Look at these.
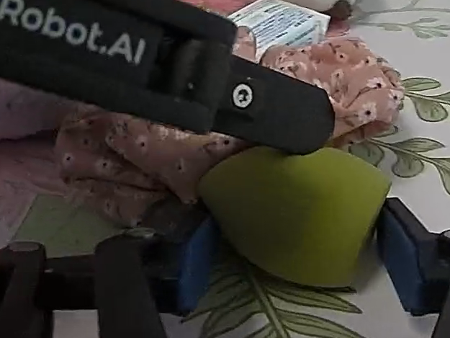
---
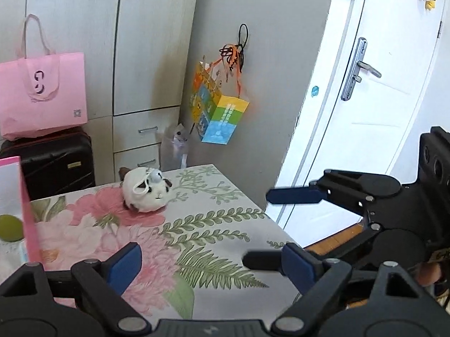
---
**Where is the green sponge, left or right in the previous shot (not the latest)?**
right

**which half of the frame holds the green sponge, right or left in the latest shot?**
left

